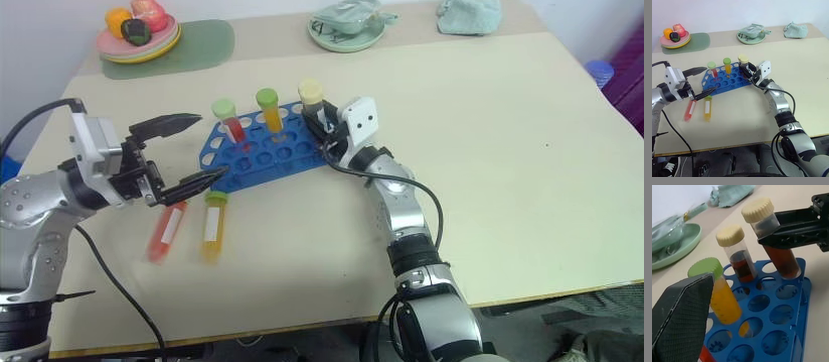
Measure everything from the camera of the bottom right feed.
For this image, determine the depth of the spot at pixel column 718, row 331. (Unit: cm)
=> 25.7 centimetres
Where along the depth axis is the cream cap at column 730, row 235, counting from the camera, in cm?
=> 26.5 centimetres
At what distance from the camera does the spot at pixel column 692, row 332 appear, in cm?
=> 8.2 centimetres
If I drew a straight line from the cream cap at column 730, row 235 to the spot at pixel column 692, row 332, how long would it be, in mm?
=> 194 millimetres
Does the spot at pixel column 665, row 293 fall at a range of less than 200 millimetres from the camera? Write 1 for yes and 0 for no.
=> 1
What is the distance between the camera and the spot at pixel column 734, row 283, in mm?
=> 313 millimetres
